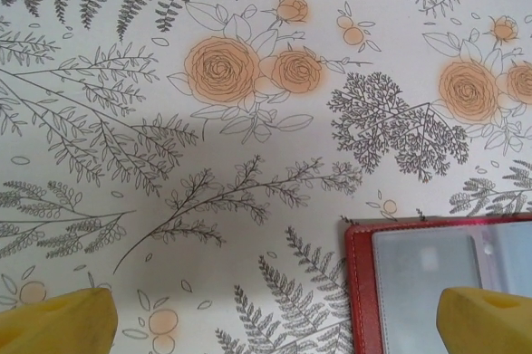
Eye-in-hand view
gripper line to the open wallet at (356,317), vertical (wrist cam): Down: 6.7 centimetres
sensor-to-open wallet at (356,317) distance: 17.2 centimetres
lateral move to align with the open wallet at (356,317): Right: 3.4 centimetres
